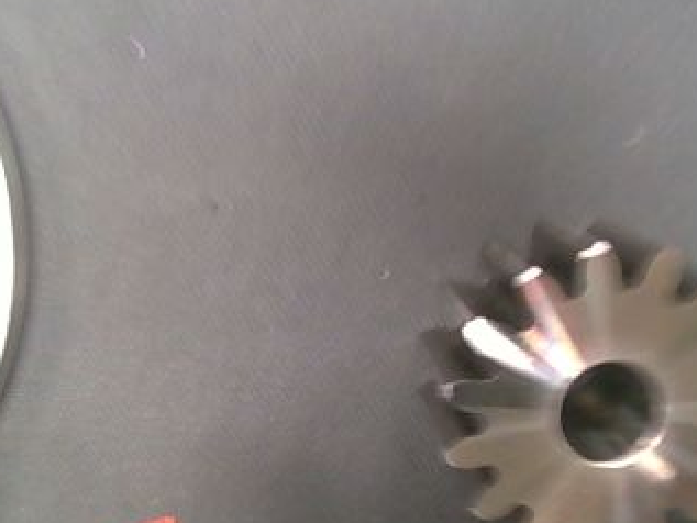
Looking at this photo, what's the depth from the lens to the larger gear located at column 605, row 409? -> around 138 millimetres
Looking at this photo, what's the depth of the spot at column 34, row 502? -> around 157 millimetres
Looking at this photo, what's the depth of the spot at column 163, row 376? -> around 155 millimetres
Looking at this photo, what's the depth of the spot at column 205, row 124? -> around 146 millimetres
